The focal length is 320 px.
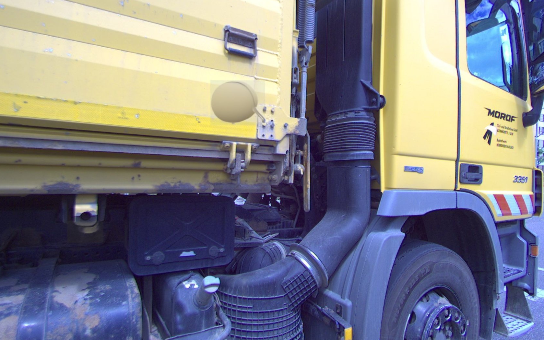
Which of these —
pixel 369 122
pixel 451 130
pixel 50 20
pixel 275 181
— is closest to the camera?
pixel 50 20

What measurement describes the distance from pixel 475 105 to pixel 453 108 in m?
0.33

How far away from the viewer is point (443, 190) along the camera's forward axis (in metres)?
1.82

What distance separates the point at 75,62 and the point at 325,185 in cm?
127

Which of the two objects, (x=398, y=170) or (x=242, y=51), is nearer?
(x=242, y=51)

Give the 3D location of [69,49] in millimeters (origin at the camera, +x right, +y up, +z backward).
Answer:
(-717, 409, -1126)

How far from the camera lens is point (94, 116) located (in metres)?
1.20

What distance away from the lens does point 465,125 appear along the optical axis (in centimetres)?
191

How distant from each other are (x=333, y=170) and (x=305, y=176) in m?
0.50

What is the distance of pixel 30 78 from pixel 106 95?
9.2 inches

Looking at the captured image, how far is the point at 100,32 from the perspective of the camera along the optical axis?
119 cm

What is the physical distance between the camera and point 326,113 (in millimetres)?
1760

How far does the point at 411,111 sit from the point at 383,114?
0.55 ft

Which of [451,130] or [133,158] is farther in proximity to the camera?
[451,130]

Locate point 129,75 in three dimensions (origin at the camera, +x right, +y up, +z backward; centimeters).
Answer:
(-57, 36, -126)

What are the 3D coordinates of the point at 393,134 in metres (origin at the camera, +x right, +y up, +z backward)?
(0.57, 0.16, -1.49)

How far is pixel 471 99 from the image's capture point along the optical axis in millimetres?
1949

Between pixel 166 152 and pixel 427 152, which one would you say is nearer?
pixel 166 152

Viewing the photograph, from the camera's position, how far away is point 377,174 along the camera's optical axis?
1.66 meters

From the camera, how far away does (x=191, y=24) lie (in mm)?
1040

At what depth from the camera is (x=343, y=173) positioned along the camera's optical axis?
5.62 feet

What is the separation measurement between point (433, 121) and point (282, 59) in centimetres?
85

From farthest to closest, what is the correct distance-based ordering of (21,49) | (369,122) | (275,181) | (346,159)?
1. (275,181)
2. (346,159)
3. (369,122)
4. (21,49)
